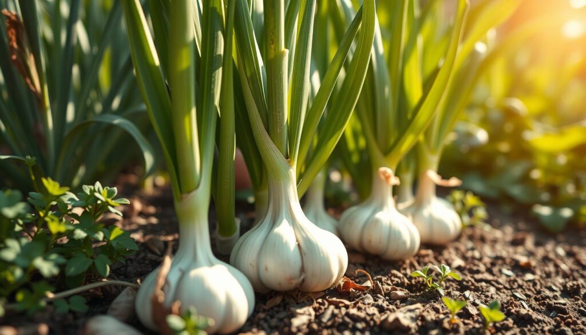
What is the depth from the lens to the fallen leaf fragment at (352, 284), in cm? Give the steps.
Opposite edges: (337, 285), (373, 283)
True span parallel to the image plane: about 2.1 cm
Span in the image = sqrt((373 - 337)^2 + (285 - 283)^2) = 36 px
Focal length: about 630 px
Distance from the camera = focal length * true span / span in the image = 630 * 2.1 / 36 = 36.8 cm
